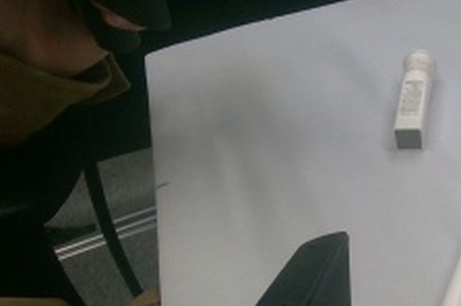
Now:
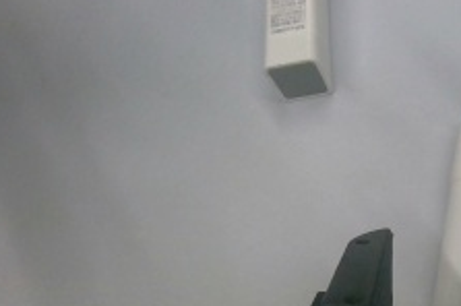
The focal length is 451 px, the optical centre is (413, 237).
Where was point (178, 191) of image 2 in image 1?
[330, 183]
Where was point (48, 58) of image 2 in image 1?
[266, 112]
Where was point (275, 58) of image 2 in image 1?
[400, 125]
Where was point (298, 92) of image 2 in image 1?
[406, 146]
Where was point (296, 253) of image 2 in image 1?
[391, 219]
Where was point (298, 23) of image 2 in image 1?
[414, 111]
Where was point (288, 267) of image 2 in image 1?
[386, 225]
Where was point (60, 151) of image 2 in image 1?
[266, 156]
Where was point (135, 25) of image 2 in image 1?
[317, 104]
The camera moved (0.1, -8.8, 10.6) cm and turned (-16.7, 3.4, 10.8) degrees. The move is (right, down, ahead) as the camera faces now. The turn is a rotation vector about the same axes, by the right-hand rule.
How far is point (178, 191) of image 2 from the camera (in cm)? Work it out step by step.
Same point in image 1: (330, 183)
Lens distortion: small
Corrected for the turn = (330, 183) rotated by (16.7, -3.4, -10.8) degrees = (272, 61)
Disparity in y = 61 − 191 = -130 px
Pixels from centre = 61 − 237 = -176 px
Depth = (focal length × move down − pixels from centre × move ahead) / disparity = (451 × (-8.8) − (-176) × 10.6) / (-130) = (-3968.8 − (-1865.6)) / (-130) = -2103.2 / (-130) = 16.2 cm
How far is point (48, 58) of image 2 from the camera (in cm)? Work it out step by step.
Same point in image 1: (266, 112)
Lens distortion: small
Corrected for the turn = (266, 112) rotated by (16.7, -3.4, -10.8) degrees = (177, -12)
Disparity in x = 177 − 48 = 129 px
Pixels from centre = 177 − 413 = -236 px
Depth = (focal length × move right − pixels from centre × move ahead) / disparity = (451 × 0.1 − (-236) × 10.6) / 129 = (45.1 − (-2501.6)) / 129 = 2546.7 / 129 = 19.7 cm
